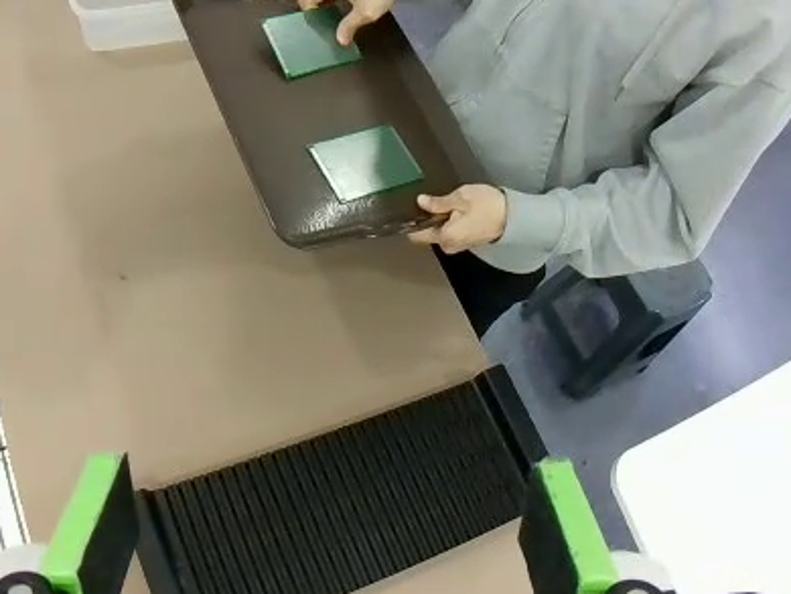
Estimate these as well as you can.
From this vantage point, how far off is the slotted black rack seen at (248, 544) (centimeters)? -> It's about 73.6cm away.
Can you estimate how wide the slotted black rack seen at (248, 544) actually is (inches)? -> About 6.9in, judging by the image.
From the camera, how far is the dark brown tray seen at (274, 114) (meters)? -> The depth is 0.812m.
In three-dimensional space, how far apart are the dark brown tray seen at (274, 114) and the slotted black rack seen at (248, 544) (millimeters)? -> About 476mm, straight-line.
